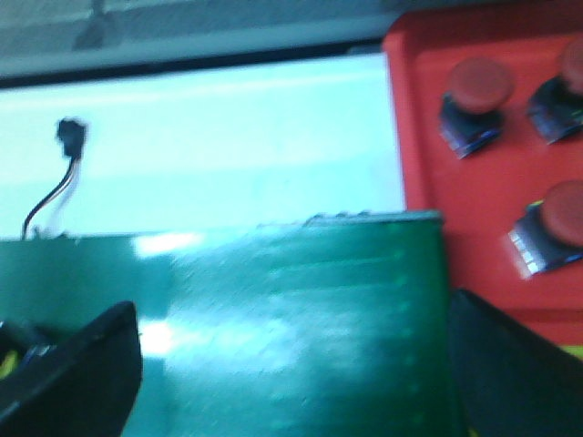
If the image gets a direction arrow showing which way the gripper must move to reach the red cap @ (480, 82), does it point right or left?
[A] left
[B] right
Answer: B
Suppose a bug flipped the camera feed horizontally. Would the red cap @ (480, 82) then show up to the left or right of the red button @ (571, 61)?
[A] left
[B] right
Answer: B
